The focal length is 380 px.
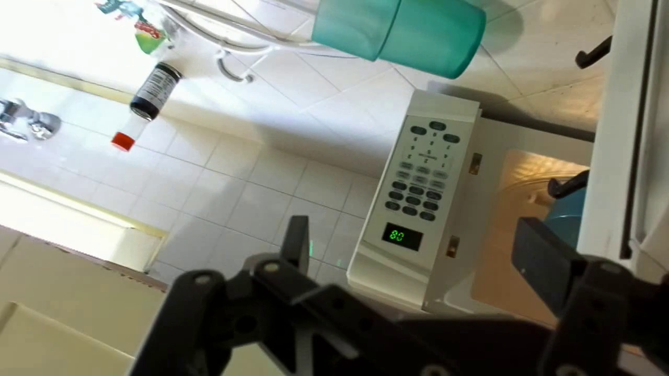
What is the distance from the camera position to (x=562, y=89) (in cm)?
41.5

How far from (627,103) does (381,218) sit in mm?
255

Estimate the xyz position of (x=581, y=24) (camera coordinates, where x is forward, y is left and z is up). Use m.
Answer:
(0.343, -0.218, 0.148)

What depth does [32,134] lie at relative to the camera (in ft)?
3.24

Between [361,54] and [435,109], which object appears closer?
[361,54]

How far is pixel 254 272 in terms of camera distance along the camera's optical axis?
11.3cm

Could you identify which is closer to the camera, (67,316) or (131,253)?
(67,316)

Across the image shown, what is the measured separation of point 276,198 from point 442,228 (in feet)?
1.61

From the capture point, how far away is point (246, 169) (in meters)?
0.86

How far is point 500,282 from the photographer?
1.339ft

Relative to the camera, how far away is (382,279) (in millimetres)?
374

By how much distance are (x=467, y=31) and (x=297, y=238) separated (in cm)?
27.6

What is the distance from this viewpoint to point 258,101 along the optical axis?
27.27 inches

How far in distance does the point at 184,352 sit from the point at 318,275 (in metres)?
0.66

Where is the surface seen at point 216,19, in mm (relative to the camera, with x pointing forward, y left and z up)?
(514, 162, 229)

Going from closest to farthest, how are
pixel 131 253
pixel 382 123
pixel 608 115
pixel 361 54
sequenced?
1. pixel 608 115
2. pixel 361 54
3. pixel 382 123
4. pixel 131 253

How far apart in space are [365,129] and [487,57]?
265 millimetres

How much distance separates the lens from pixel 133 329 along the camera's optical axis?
0.41m

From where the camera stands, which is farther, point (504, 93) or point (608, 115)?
point (504, 93)

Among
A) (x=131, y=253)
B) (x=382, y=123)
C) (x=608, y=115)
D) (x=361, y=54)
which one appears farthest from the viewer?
(x=131, y=253)

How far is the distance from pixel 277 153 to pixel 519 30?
23.18 inches

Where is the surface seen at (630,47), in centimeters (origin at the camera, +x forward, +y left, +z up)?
(17.8, -13.6, 6.6)

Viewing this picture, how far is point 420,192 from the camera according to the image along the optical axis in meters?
0.41
